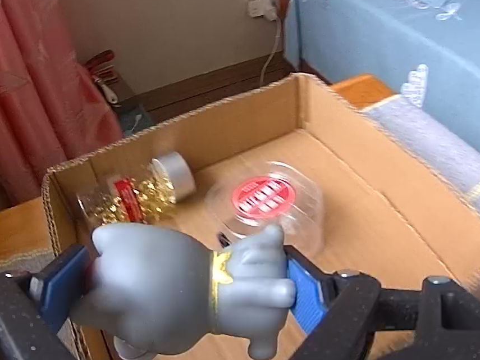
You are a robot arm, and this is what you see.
Want the cardboard box at 395,223 farther from the image centre? Push it from which side, right or left?
Answer: left
Would the cardboard box at 395,223 have to move rightward in the picture to reach its centre?
Answer: no
